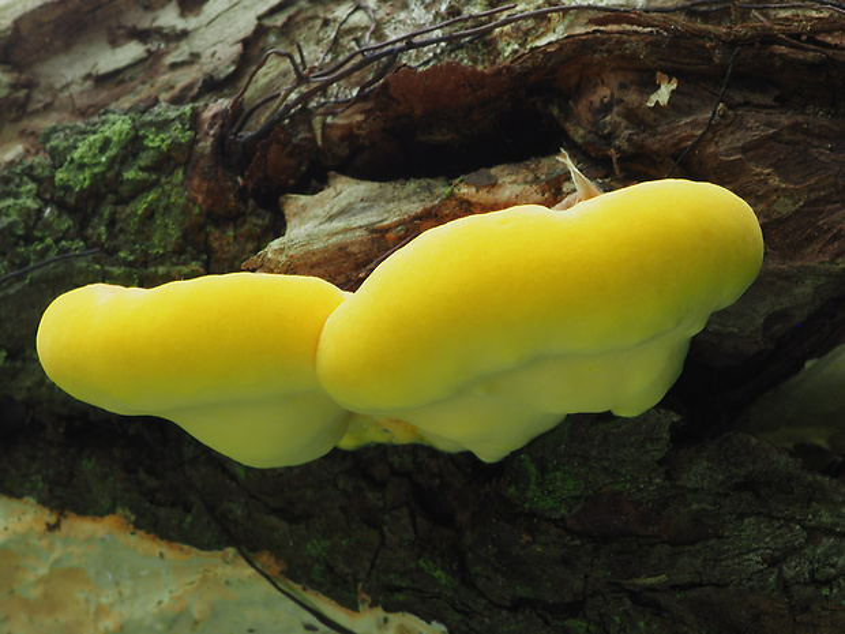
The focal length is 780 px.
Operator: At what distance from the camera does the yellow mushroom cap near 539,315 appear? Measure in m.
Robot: Approximately 0.157 m
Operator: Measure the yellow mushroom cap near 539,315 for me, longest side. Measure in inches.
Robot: Approximately 3.7 in
